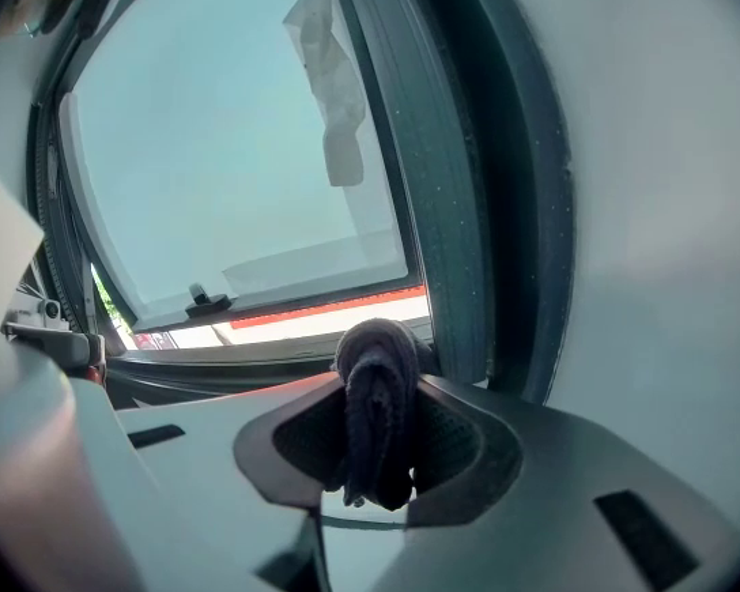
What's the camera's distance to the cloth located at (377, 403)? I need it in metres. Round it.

about 0.08 metres

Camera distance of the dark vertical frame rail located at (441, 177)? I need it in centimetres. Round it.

about 8 centimetres

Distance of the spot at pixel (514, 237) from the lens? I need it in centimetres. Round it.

about 8 centimetres

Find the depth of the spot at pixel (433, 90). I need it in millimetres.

about 60 millimetres

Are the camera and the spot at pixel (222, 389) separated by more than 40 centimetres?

no

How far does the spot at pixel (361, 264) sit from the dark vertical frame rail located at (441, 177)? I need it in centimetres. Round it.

about 24 centimetres

